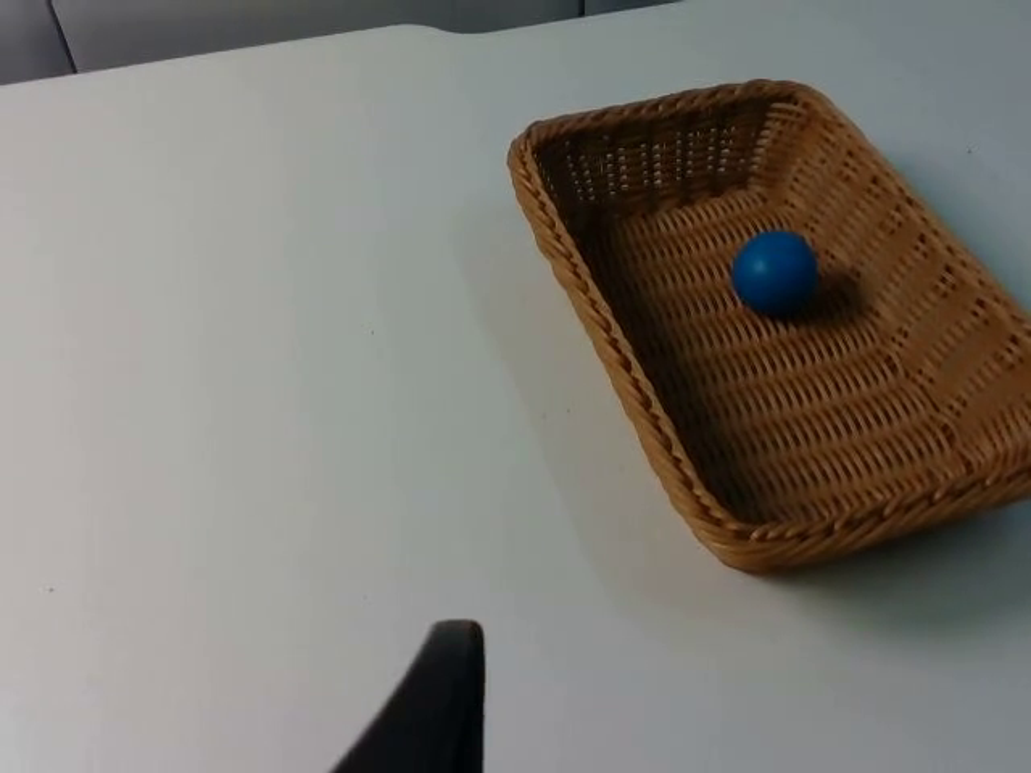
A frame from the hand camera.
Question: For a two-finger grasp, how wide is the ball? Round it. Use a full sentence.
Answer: The width across the ball works out to 2 inches.

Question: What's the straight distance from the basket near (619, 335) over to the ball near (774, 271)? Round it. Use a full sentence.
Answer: The basket and the ball are 4 inches apart.

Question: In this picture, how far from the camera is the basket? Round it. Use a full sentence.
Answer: The basket lies at roughly 18 inches from the camera.

